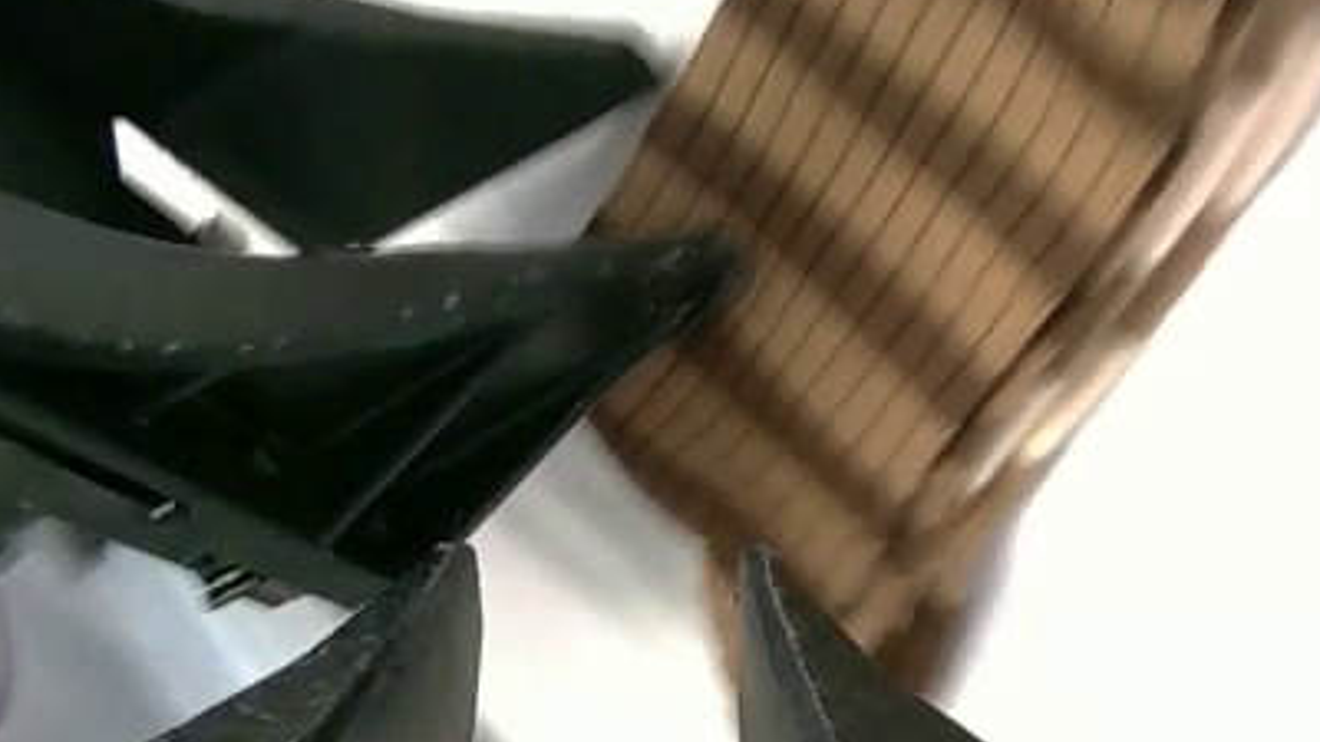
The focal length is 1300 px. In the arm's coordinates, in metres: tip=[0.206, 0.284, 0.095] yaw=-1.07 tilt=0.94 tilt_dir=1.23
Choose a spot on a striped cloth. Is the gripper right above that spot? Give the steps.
Striped cloth: at (1031, 24)
Going straight down, the gripper lands at: (959, 455)
Offset right in the picture ≈ 0.008 m
Offset up in the picture ≈ 0.065 m
Picture right, in the arm's axes = (cos(yaw), sin(yaw)) = (cos(-1.07), sin(-1.07)) = (0.480, -0.877)
Picture up, in the arm's axes = (-sin(yaw), cos(yaw)) = (0.877, 0.480)
Move = offset right × picture right + offset up × picture up = 0.008 × (0.480, -0.877) + 0.065 × (0.877, 0.480) = (0.061, 0.024) m
Target = tip + move = (0.206, 0.284) + (0.061, 0.024) = (0.267, 0.308) m
Distance to move = √(0.061² + 0.024²) = 0.066 m
Lined up (within 0.02 m)? 0.066 ≥ 0.02, so no
